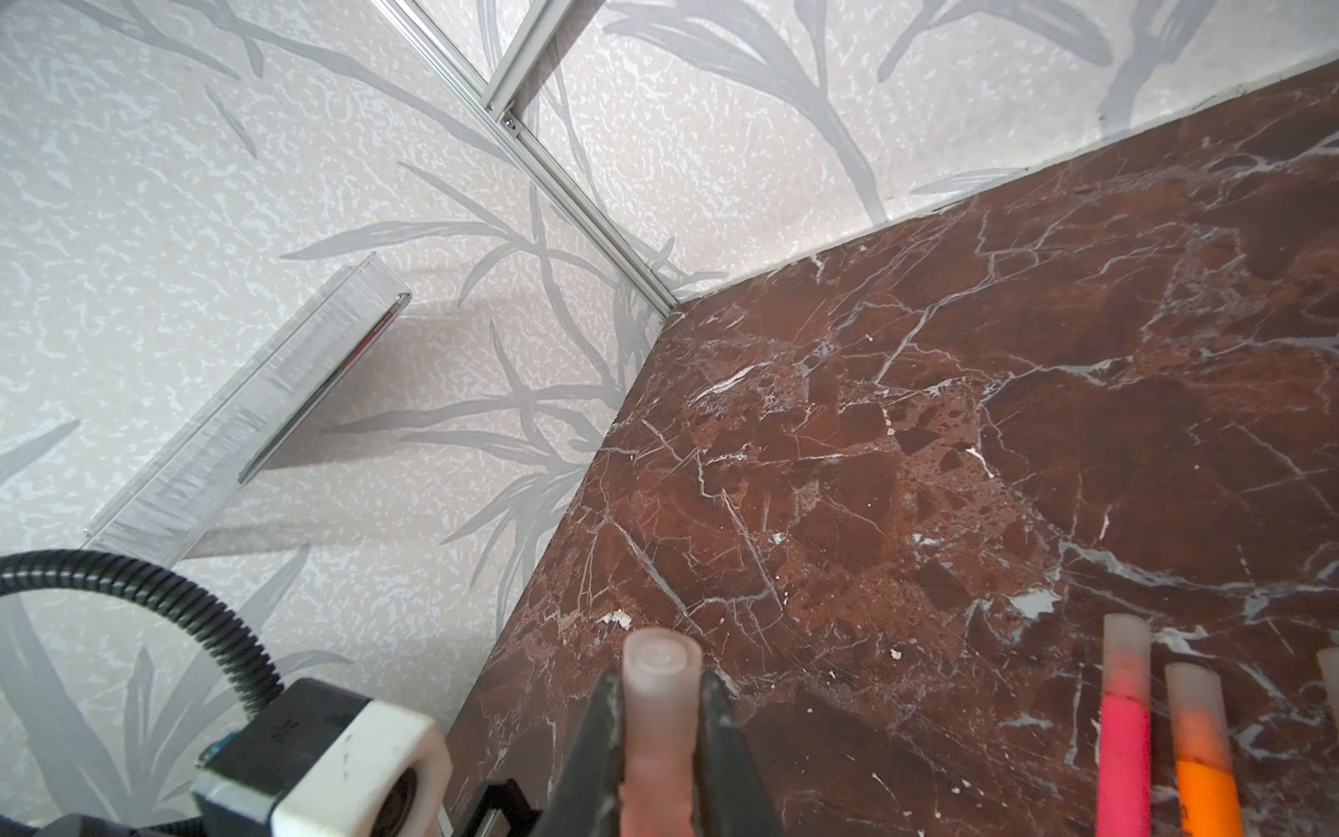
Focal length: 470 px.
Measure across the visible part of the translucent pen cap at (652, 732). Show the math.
Physical size ≈ 1.1 cm
Opposite edges: (625, 732), (698, 733)
Size in the image = √((698 − 625)² + (733 − 732)²) = 73 px
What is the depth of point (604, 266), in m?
0.812
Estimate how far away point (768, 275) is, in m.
0.652
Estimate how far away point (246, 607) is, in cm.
52.5
